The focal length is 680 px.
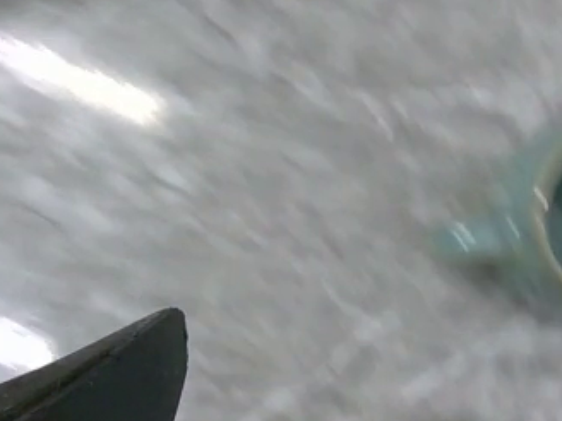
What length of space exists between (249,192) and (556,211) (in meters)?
0.181

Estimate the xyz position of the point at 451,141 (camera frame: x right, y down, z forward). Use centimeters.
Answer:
(10.1, -4.1, 39.2)

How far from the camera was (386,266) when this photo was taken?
386 mm

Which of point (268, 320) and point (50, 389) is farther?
point (268, 320)

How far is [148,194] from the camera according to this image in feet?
1.263

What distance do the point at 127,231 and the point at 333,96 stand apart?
0.136m

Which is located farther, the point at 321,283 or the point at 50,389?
the point at 321,283

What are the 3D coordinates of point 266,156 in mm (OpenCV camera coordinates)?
(-7, -30, 388)

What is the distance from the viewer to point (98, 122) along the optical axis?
387mm

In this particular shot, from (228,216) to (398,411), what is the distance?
14.8cm

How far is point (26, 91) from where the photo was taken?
38.7 cm

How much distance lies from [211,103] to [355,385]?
0.179 m

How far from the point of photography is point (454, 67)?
1.294ft

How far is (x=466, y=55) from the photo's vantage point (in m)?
0.395

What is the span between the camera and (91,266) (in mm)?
382

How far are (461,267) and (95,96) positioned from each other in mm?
225

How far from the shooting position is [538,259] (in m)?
0.304

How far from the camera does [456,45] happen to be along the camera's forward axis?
39.5 cm

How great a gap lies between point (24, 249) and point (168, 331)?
0.863 feet

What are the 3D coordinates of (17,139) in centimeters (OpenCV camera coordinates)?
(-13.6, -3.7, 38.5)

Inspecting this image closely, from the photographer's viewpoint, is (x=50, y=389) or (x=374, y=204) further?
(x=374, y=204)
